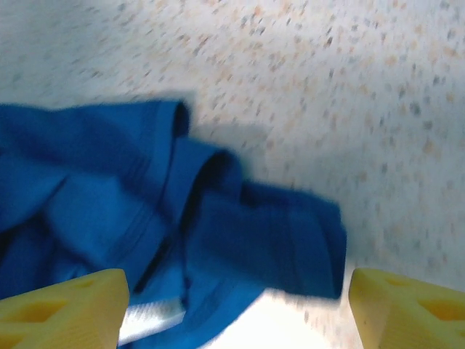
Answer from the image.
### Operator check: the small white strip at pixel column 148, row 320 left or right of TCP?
left

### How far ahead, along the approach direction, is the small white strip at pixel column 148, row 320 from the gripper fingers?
1.5 centimetres

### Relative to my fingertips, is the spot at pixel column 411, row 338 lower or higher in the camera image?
lower

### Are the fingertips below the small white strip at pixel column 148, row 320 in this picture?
no

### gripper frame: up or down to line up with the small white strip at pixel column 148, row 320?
down

